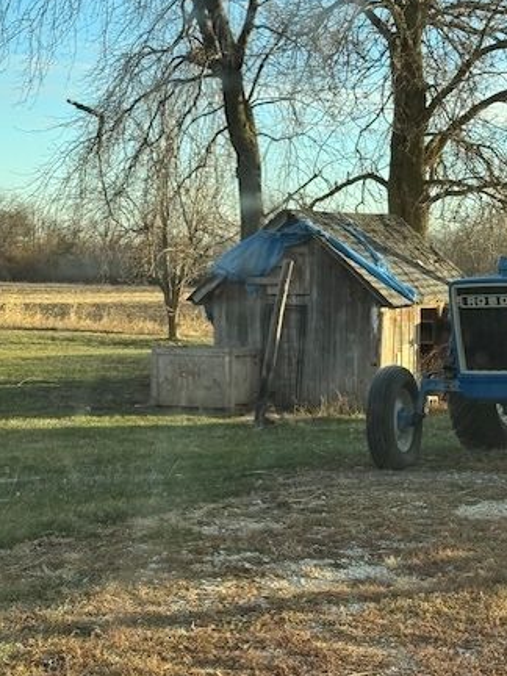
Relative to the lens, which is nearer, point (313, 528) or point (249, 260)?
point (313, 528)

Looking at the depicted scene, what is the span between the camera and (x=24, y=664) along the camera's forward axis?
4743 mm

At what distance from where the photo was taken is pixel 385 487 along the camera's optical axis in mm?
9327

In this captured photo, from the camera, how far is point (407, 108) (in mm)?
18888

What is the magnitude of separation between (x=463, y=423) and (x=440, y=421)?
11.8 ft

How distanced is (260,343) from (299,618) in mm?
12993

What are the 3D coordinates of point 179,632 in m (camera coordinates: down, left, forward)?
(1.35, 0.34, 5.23)

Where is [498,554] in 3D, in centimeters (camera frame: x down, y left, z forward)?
(128, -145, 669)

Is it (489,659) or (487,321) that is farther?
(487,321)

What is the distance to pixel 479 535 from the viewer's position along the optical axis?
723 cm

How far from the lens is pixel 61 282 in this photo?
192 feet

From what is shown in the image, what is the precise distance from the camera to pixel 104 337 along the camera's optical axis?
3359 centimetres

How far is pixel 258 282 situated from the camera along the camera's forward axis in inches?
707

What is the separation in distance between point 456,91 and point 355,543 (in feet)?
42.2

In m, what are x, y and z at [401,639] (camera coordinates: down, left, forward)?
(1.36, -0.67, 5.14)

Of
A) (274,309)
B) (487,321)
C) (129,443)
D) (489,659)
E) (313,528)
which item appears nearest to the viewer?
(489,659)

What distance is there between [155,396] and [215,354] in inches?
54.2

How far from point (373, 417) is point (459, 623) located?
4831 mm

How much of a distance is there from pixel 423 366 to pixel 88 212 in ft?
20.0

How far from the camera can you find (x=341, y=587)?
6017mm

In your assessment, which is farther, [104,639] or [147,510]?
[147,510]

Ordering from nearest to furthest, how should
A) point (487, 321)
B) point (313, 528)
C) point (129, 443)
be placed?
point (313, 528) → point (487, 321) → point (129, 443)

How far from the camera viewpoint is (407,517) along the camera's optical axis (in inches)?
313
